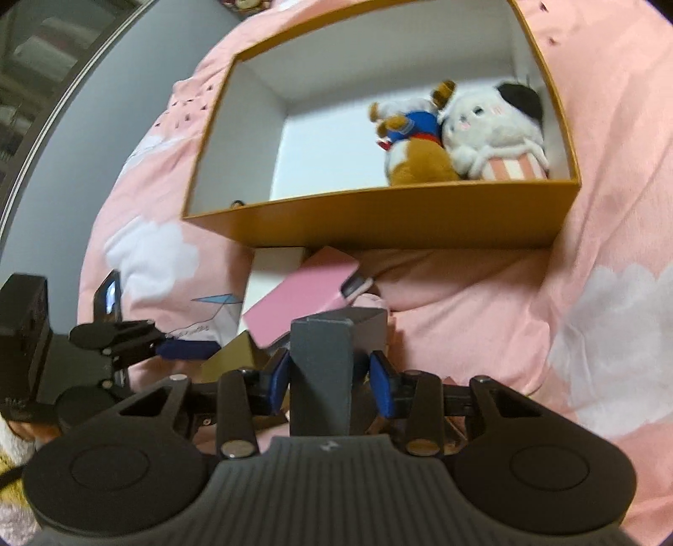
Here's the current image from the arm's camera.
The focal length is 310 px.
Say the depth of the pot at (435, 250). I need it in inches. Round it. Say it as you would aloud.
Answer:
can't see any pot
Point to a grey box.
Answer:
(322, 370)
